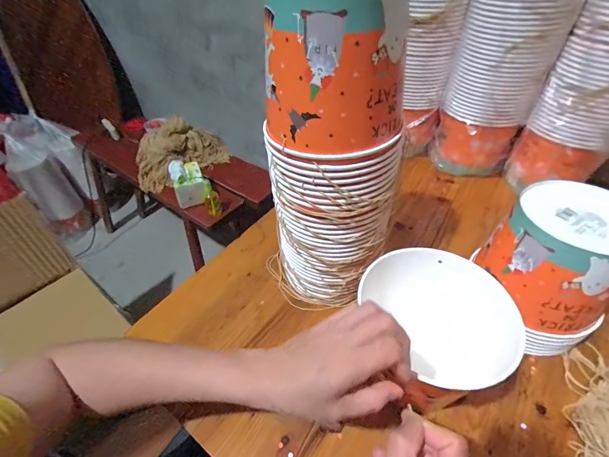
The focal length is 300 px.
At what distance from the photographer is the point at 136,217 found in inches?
65.04

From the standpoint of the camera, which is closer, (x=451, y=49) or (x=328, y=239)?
(x=328, y=239)

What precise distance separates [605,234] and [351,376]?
0.329 metres

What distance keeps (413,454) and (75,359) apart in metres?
0.308

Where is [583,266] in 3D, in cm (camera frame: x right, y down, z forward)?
(29.3, 4.0, 31.9)

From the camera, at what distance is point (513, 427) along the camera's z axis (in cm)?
35.4

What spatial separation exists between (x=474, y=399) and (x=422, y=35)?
62.6 cm

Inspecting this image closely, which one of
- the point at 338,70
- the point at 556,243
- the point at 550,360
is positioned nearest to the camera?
the point at 338,70

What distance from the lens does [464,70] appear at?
1.979ft

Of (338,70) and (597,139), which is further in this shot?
(597,139)

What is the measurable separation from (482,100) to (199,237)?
0.880 meters

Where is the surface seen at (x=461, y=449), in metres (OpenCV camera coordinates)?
(0.118, 0.167, 0.228)

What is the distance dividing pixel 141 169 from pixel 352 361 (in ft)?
3.346

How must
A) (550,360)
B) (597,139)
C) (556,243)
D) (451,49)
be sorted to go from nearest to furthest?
(556,243), (550,360), (597,139), (451,49)

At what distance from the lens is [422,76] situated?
25.19 inches

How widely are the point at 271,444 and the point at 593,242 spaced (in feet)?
1.379

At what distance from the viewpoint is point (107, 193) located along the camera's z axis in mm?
1492

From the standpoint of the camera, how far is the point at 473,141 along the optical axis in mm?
655

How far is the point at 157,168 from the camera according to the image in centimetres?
105.8

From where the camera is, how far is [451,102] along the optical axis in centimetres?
65.2

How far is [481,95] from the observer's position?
0.585m

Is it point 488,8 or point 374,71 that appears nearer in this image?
point 374,71

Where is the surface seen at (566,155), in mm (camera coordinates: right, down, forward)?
(474, -133, 549)
